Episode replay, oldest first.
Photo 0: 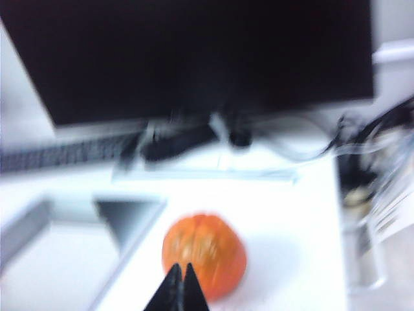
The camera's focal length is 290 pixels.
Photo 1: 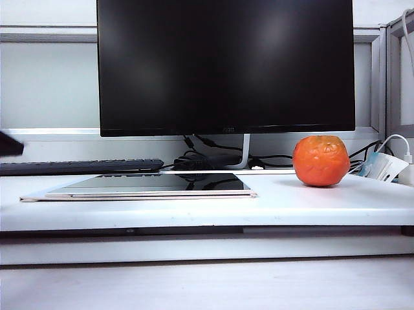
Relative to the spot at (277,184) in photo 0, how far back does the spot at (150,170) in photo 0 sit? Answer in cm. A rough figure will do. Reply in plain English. About 12 cm further away.
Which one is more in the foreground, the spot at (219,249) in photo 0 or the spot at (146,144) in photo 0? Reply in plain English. The spot at (219,249) in photo 0 is the nearer one.
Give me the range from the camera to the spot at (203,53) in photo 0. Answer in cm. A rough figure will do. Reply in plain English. Estimated at 40 cm.
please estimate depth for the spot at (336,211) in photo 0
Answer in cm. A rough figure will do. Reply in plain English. Close to 33 cm.
